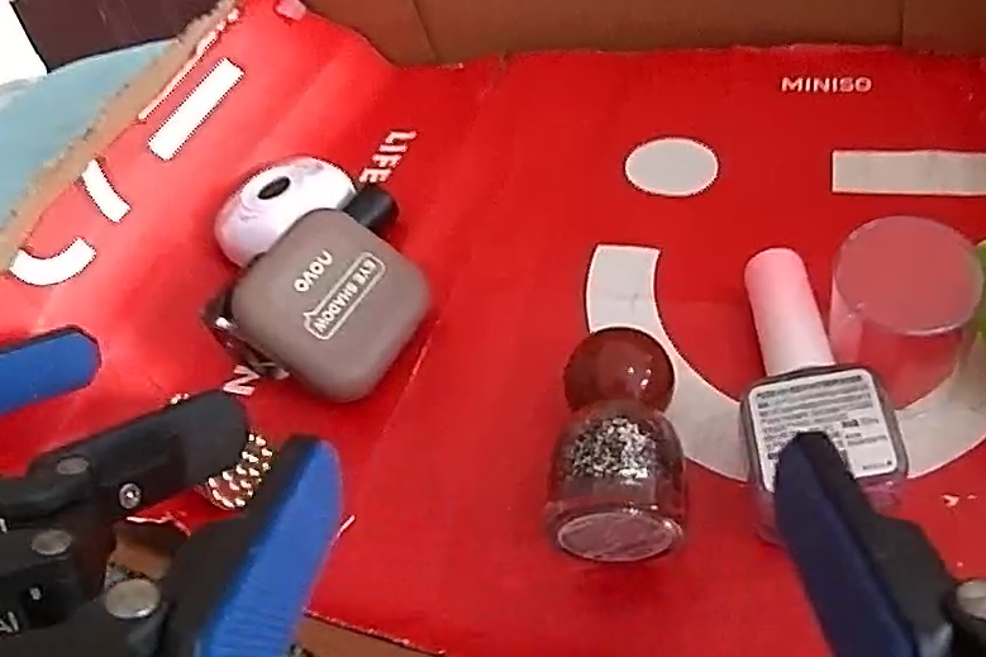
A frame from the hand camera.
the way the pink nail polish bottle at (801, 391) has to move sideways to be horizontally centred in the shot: left.
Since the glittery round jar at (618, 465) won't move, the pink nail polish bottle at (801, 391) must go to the left in the image to meet it.
